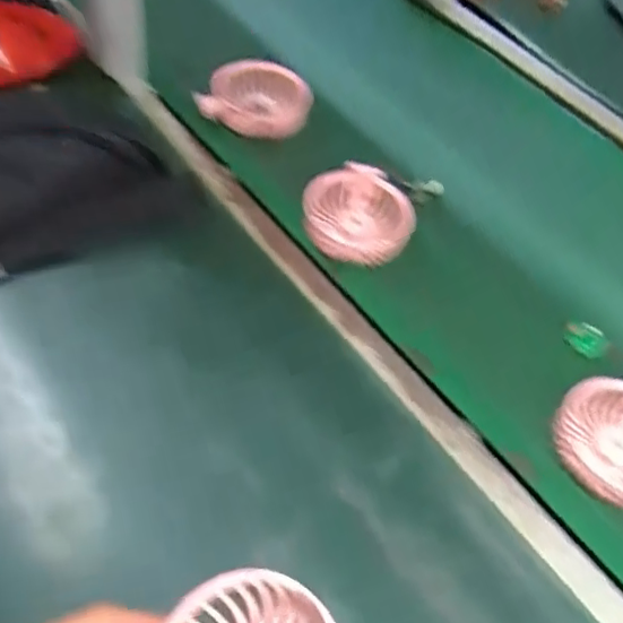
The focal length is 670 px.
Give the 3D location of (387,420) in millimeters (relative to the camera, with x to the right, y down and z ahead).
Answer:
(53, 76, 467)

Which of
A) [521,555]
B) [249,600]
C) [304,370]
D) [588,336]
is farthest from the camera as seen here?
[588,336]

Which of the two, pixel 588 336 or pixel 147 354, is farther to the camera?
pixel 588 336

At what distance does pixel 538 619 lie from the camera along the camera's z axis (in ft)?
1.329

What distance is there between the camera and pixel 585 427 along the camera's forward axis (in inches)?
19.12

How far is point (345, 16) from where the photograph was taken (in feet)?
3.081

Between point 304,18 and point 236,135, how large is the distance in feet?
1.230

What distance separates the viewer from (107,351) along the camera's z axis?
1.620 feet

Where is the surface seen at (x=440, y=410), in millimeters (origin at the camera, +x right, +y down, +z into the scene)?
(97, 75, 504)

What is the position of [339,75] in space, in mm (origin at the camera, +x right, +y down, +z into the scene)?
(49, -406, 1147)

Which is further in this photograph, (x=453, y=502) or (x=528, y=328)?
(x=528, y=328)

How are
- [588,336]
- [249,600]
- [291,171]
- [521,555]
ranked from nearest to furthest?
[249,600], [521,555], [588,336], [291,171]

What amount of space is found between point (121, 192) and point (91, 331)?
0.380ft

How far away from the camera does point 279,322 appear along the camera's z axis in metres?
0.493

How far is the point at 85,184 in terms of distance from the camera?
0.533 m

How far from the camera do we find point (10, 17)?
2.071 feet

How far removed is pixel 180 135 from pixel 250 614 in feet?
1.508

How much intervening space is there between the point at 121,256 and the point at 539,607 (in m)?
0.385

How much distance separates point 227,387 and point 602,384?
0.278m

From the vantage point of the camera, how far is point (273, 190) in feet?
2.135

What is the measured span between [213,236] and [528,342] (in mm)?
280

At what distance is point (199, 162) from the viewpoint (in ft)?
2.022

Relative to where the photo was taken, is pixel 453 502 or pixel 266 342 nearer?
pixel 453 502
